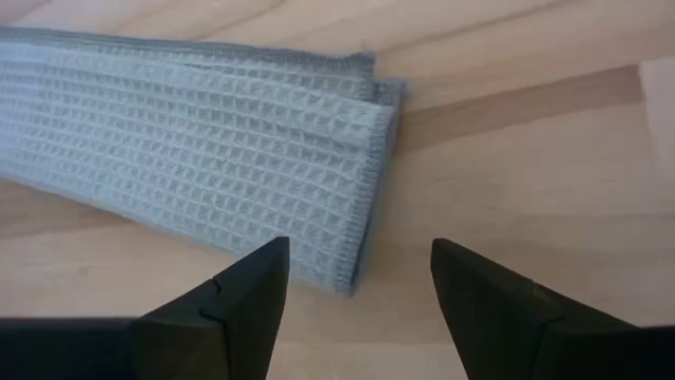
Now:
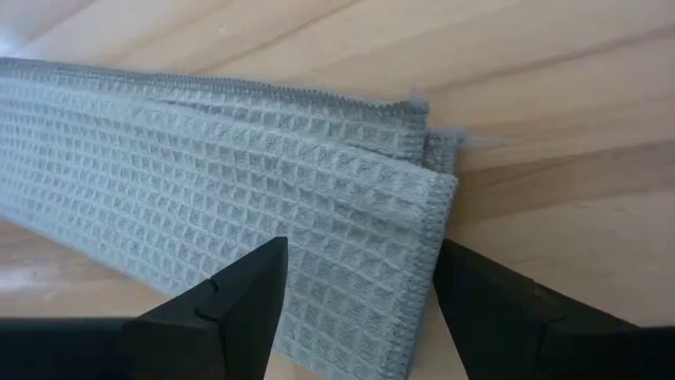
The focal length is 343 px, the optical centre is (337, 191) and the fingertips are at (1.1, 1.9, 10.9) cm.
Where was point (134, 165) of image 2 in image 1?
[130, 116]
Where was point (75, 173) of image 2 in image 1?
[71, 126]
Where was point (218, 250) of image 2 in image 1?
[206, 182]
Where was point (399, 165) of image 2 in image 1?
[354, 101]
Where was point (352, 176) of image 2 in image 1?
[318, 111]
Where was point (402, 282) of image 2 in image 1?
[354, 189]
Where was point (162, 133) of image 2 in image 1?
[159, 85]
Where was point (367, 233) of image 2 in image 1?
[329, 156]
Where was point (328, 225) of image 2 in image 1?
[298, 153]
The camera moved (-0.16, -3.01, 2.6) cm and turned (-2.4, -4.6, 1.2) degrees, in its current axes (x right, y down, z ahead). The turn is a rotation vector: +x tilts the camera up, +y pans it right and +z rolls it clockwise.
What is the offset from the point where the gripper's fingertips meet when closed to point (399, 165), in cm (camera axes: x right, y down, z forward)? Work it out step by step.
In image 1: (354, 101)
Lens distortion: small
Without the rotation = (354, 101) rotated by (2.4, 4.6, -1.2) degrees = (380, 84)
Shift in y = 84 − 165 = -81 px
Pixels from centre = 84 − 191 = -107 px
Depth = (focal length × move down − pixels from centre × move ahead) ÷ shift = (343 × (-3.01) − (-107) × 2.6) ÷ (-81) = (-1032.43 − (-278.2)) ÷ (-81) = -754.23 ÷ (-81) = 9.3 cm
Right of the camera = (x − centre x) × depth ÷ focal length = (399 − 337) × 9.3 ÷ 343 = 1.7 cm
Down from the camera = (y − centre y) × depth ÷ focal length = (165 − 191) × 9.3 ÷ 343 = -0.7 cm
From the fingertips = (right, down, depth) − fingertips = (1.7, -0.7, 9.3) − (1.1, 1.9, 10.9) = (0.6, -2.6, -1.6) cm
Between the fingers? no
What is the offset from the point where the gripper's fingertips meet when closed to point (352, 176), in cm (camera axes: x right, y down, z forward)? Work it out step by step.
In image 1: (318, 111)
Lens distortion: small
Without the rotation = (318, 111) rotated by (2.4, 4.6, -1.2) degrees = (344, 96)
Shift in y = 96 − 176 = -80 px
Pixels from centre = 96 − 191 = -95 px
Depth = (focal length × move down − pixels from centre × move ahead) ÷ shift = (343 × (-3.01) − (-95) × 2.6) ÷ (-80) = (-1032.43 − (-247)) ÷ (-80) = -785.43 ÷ (-80) = 9.8 cm
Right of the camera = (x − centre x) × depth ÷ focal length = (352 − 337) × 9.8 ÷ 343 = 0.4 cm
Down from the camera = (y − centre y) × depth ÷ focal length = (176 − 191) × 9.8 ÷ 343 = -0.4 cm
From the fingertips = (right, down, depth) − fingertips = (0.4, -0.4, 9.8) − (1.1, 1.9, 10.9) = (-0.7, -2.3, -1.1) cm
Between the fingers? no
